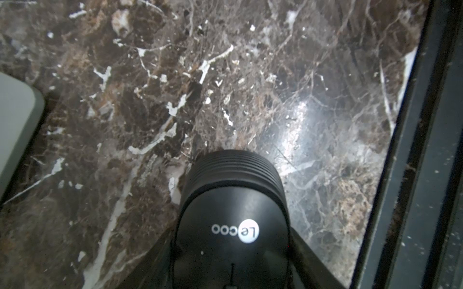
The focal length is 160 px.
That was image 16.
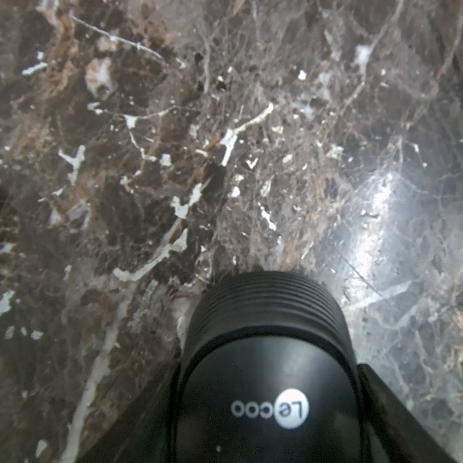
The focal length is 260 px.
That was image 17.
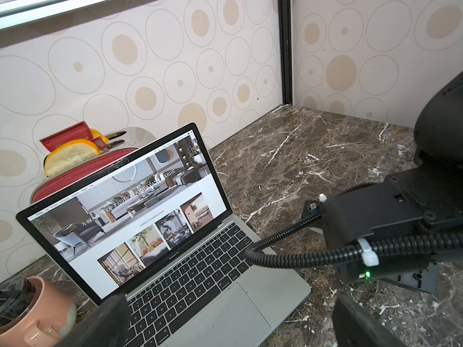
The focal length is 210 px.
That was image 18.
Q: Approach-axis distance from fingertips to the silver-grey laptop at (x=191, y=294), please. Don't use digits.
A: eighteen centimetres
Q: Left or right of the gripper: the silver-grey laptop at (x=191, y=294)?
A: left
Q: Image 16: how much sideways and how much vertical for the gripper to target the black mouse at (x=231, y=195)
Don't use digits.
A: right: zero centimetres; up: four centimetres
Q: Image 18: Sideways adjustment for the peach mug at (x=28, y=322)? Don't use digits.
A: left: twenty-nine centimetres
